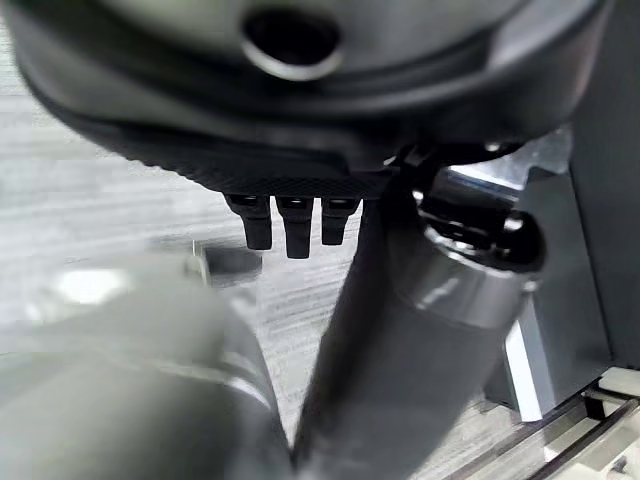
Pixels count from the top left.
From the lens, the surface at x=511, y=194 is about 0.063 m away.
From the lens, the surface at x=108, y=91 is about 0.051 m away.
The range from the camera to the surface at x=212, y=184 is 0.088 m.
